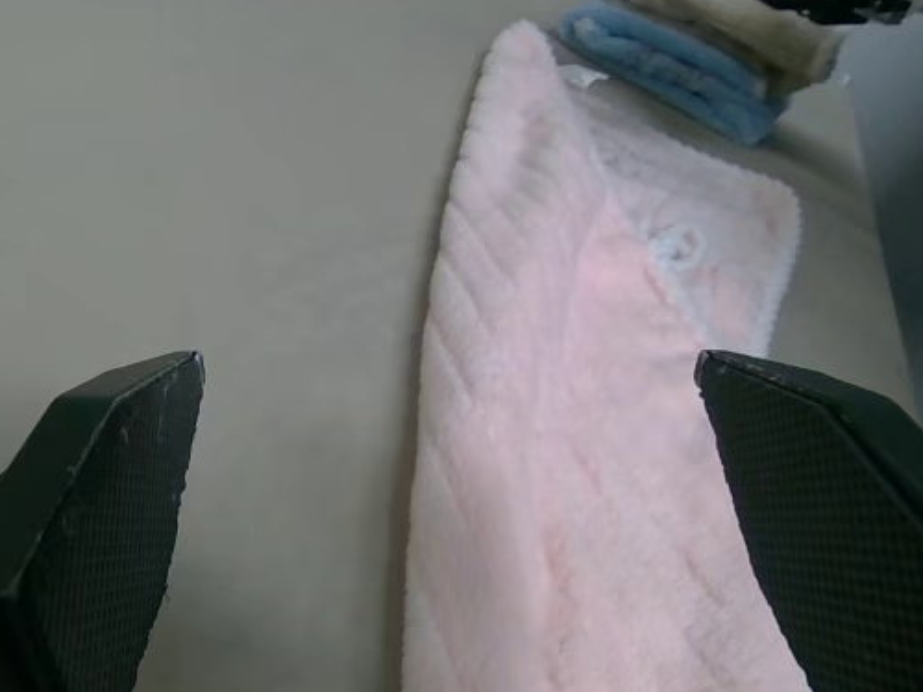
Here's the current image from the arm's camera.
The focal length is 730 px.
**Question:** What would the light blue cloth at <629, 47> measure tip to tip? Use a full sentence.
**Answer:** Based on the photo, the length of the light blue cloth at <629, 47> is estimated at 14.6 cm.

**Question:** I want to know how far the pink towel at <589, 617> is from the camera. Use a full sentence.
**Answer:** The distance between the lens and the pink towel at <589, 617> is 17.1 cm.

**Question:** What distance is there between the light blue cloth at <629, 47> and the pink towel at <589, 617>? Use a full sentence.
**Answer:** The direct distance between the light blue cloth at <629, 47> and the pink towel at <589, 617> works out to 38.4 cm.

**Question:** camera to the light blue cloth at <629, 47> distance pls
Use a full sentence.
**Answer:** Seen from the camera, the light blue cloth at <629, 47> lies at a depth of 45.1 cm.

